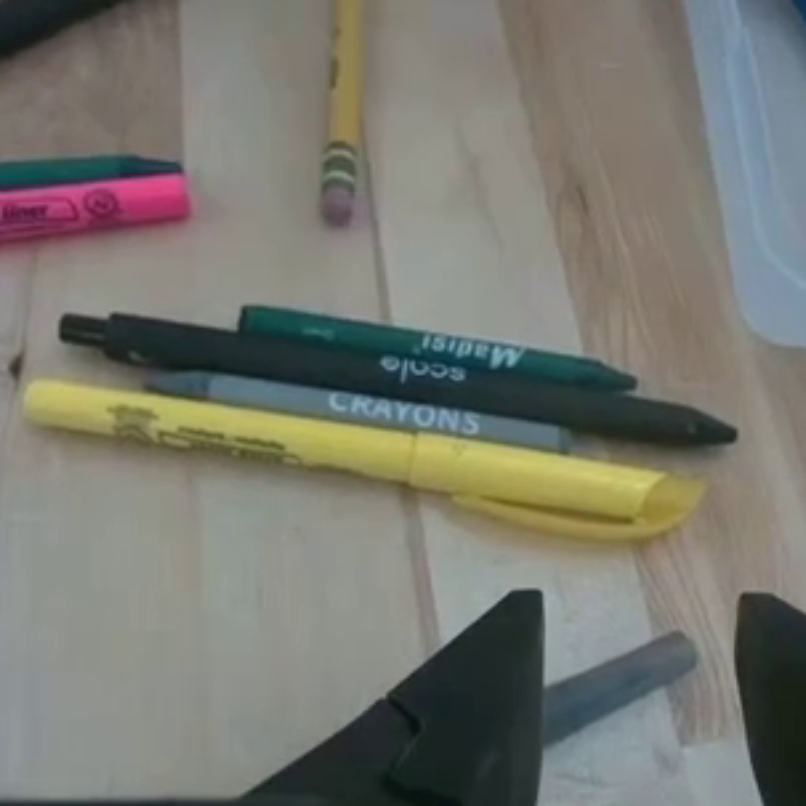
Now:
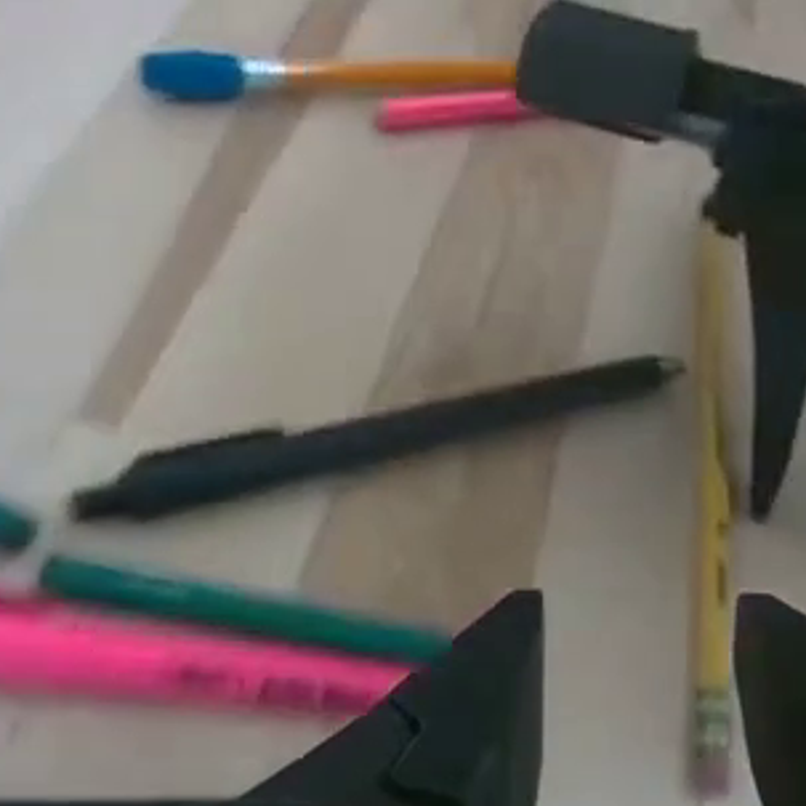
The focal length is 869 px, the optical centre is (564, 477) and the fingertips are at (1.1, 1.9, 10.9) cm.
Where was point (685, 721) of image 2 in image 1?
[314, 172]
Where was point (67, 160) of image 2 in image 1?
out of view
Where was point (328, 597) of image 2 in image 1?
out of view
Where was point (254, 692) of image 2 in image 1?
out of view
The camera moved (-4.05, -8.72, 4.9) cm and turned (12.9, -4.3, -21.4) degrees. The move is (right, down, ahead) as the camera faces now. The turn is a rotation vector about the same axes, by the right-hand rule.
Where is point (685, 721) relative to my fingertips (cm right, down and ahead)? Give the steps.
In image 1: (314, 172)
Lens distortion: small
Corrected for the turn = (314, 172) rotated by (-12.9, 4.3, 21.4) degrees = (478, 325)
Shift in y = 325 - 721 = -396 px
Pixels from centre = 325 - 477 = -152 px
Depth = (focal length * move down - pixels from centre * move ahead) / shift = (869 * (-8.72) - (-152) * 4.9) / (-396) = (-7577.68 - (-744.8)) / (-396) = -6832.88 / (-396) = 17.3 cm
Right of the camera = (x - centre x) * depth / focal length = (685 - 564) * 17.3 / 869 = 2.4 cm
Down from the camera = (y - centre y) * depth / focal length = (721 - 477) * 17.3 / 869 = 4.9 cm
Offset = (right, down, depth) - fingertips = (2.4, 4.9, 17.3) - (1.1, 1.9, 10.9) = (1.3, 3.0, 6.4) cm
Is that point where the fingertips would close? no
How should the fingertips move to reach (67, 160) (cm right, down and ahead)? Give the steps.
In image 1: out of view, so can't triangulate
Depth by eye ≈ 20.2 cm
Right of the camera ≈ -11.7 cm
Down from the camera ≈ -7.5 cm
Offset = (right, down, depth) - fingertips = (-11.7, -7.5, 20.2) - (1.1, 1.9, 10.9) = (-12.8, -9.4, 9.3) cm
Is that point where the fingertips would close? no
